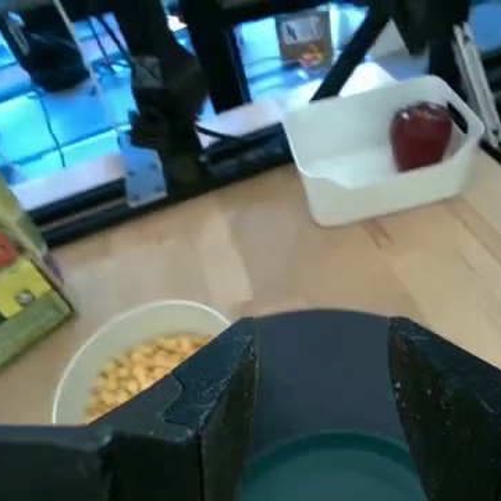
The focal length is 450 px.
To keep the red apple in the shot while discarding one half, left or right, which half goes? left
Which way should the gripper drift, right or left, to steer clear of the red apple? left
